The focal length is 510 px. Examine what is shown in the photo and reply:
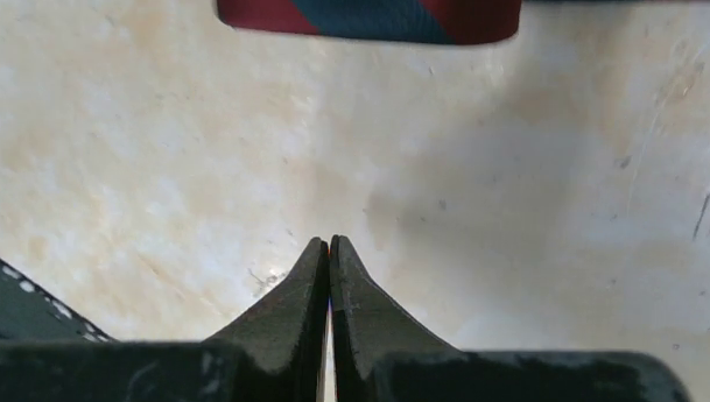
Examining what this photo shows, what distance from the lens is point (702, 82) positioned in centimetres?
11.5

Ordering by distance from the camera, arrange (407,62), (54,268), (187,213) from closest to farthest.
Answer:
(407,62) < (187,213) < (54,268)

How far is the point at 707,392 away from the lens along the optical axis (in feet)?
0.461

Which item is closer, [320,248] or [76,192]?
[320,248]

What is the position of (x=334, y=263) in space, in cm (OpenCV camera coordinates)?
(-0.5, 1.5, 12.1)

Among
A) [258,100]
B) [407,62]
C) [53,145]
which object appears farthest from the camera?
[53,145]

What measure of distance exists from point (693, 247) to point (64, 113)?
9.69 inches

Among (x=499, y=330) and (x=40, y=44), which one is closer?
(x=499, y=330)

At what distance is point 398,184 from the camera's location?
16.1 centimetres

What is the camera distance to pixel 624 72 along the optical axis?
0.398ft

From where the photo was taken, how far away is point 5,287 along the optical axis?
0.314 m

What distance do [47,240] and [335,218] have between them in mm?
190

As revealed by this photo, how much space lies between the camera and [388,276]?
17.6 cm

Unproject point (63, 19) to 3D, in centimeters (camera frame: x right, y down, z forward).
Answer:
(-12.3, -7.7, 20.5)

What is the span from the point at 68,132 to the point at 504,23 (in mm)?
211

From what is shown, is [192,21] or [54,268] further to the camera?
[54,268]

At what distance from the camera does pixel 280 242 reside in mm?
193

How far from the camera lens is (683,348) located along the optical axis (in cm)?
13.9

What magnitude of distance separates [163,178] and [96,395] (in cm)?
19.3

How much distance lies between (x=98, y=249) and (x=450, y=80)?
0.662ft

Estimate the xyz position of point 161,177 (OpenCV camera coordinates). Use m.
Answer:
(-0.082, -0.010, 0.211)

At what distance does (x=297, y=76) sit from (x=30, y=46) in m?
0.144

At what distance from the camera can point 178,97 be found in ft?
0.625
